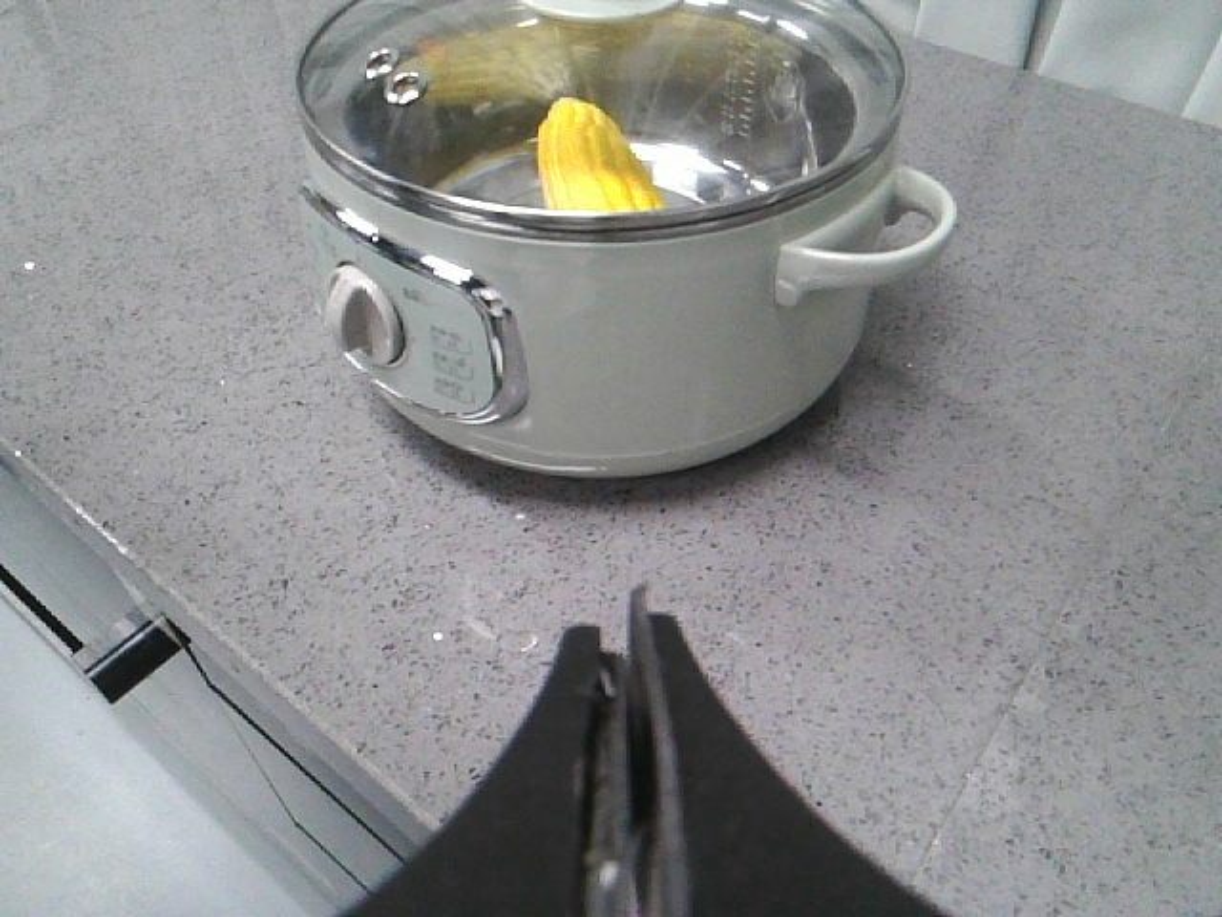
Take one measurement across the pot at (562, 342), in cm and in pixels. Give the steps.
Actual span ≈ 23.0 cm
Opposite edges: (312, 237), (948, 237)
Span in the image = 948 − 312 = 636 px
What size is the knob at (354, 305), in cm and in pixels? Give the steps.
Actual span ≈ 3.9 cm
Opposite edges: (334, 271), (388, 364)
Span in the image = √((388 − 334)² + (364 − 271)²) = 108 px
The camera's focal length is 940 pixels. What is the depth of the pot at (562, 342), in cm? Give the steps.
Depth = focal length × actual span ÷ span in the image = 940 × 23.0 ÷ 636 = 34.0 cm
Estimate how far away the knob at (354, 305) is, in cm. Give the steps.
Depth = focal length × actual span ÷ span in the image = 940 × 3.9 ÷ 108 = 33.9 cm
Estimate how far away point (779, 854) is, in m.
0.067
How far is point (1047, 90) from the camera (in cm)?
64.5
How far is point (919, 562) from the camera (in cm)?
37.6
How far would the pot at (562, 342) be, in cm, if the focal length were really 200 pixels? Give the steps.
Depth = focal length × actual span ÷ span in the image = 200 × 23.0 ÷ 636 = 7.2 cm
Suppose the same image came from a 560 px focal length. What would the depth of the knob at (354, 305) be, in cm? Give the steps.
Depth = focal length × actual span ÷ span in the image = 560 × 3.9 ÷ 108 = 20.2 cm
